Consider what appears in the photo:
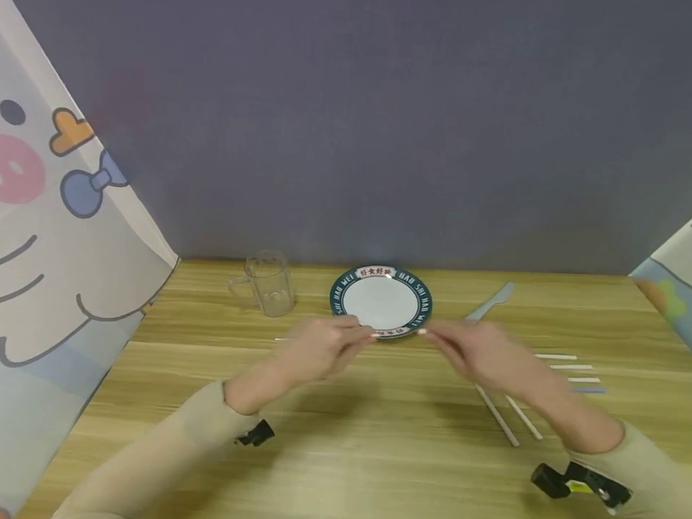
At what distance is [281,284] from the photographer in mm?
605

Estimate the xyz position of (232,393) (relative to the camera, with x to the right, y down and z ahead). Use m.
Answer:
(-0.122, 0.161, 0.349)

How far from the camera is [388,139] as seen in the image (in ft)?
2.43

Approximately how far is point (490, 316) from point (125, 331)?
2.275 ft

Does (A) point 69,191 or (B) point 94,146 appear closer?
(A) point 69,191

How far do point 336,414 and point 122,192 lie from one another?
1.779ft

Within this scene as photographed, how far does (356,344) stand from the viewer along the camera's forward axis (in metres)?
0.39

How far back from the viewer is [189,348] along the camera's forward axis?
0.56 meters

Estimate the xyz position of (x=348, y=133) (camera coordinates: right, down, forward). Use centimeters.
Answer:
(0.4, -30.4, 71.5)

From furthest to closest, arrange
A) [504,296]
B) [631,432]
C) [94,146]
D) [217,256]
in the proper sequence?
[217,256] > [504,296] > [94,146] > [631,432]

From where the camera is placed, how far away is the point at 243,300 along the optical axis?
60.1 cm

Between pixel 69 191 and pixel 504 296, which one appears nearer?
pixel 69 191

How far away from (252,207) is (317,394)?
0.45 m

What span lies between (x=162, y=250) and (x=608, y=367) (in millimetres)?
860

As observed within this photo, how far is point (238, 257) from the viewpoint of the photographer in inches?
29.83

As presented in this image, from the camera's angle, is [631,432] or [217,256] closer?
[631,432]

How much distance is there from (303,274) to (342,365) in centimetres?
35.6

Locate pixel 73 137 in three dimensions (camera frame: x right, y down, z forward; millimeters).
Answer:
(-388, -193, 450)

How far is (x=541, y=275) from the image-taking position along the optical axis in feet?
2.42

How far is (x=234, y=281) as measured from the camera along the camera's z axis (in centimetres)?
57.7

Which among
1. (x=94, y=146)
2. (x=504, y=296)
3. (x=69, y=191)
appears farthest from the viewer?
(x=504, y=296)

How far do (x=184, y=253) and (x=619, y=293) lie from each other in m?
0.94

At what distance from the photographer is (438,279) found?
707 mm
